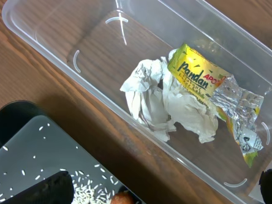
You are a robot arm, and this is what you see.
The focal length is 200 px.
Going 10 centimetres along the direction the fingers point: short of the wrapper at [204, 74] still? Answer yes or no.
Yes
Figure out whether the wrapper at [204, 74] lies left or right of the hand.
It's right for the wrapper at [204, 74].
